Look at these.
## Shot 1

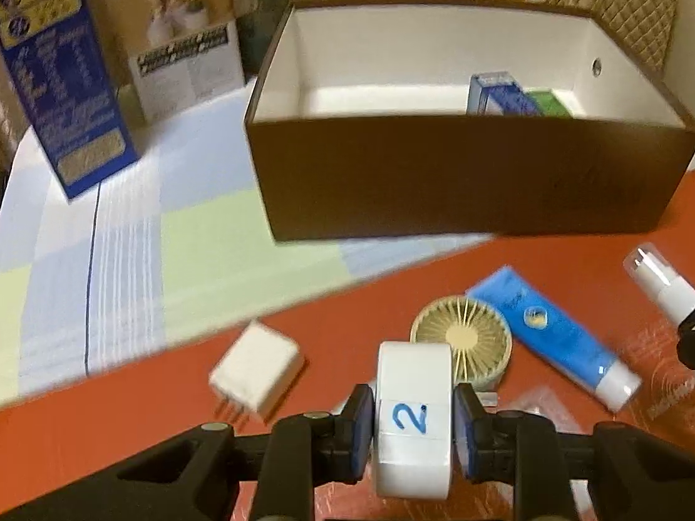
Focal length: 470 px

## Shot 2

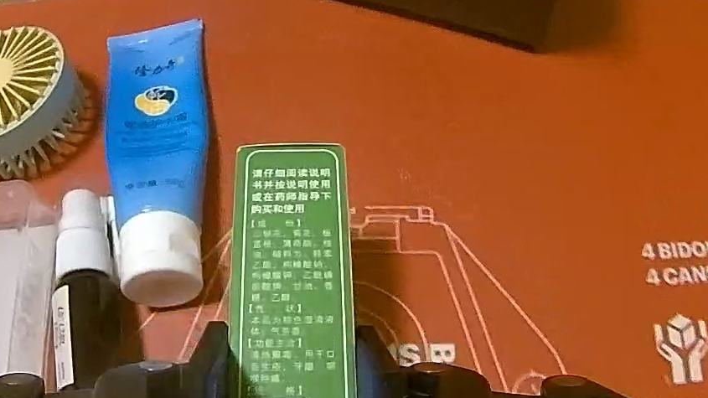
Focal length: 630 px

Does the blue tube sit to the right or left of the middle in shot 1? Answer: Right.
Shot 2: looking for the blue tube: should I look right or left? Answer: Left.
